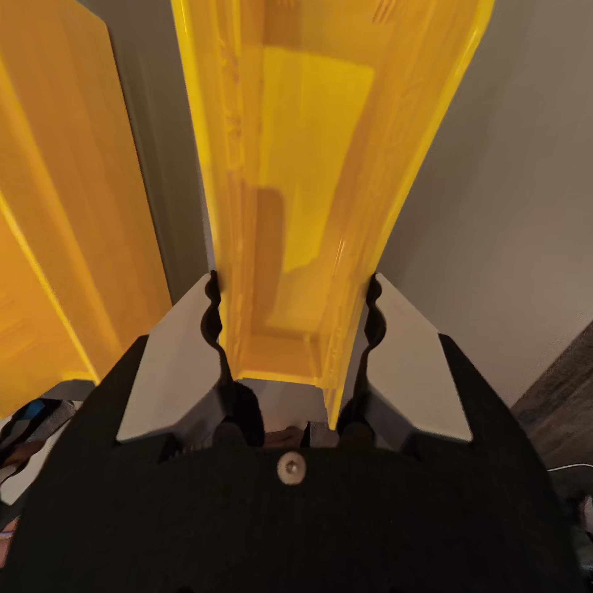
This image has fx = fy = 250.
Query: How far apart are the spot at pixel 457,25 and the spot at pixel 252,142 in real space, point to point? No need to be exact. Reply in plain English.
Result: I get 5 inches.
Query: How far apart are the spot at pixel 159,65 and the spot at pixel 286,49 in real space, point to point? No need to be exact. Reply in plain English.
Result: I get 4 inches.
Query: How far apart are the spot at pixel 540,326 and the spot at pixel 111,26 in real space, point to point? No need to be exact. Reply in plain English.
Result: I get 19 inches.
Query: What's the depth to the spot at pixel 252,142? No need to be exact. Reply in plain English.
Result: Somewhere near 7 inches.
Query: Depth estimate for the spot at pixel 286,49, please. No need to be exact. Reply in plain English.
Result: It's 6 inches away.
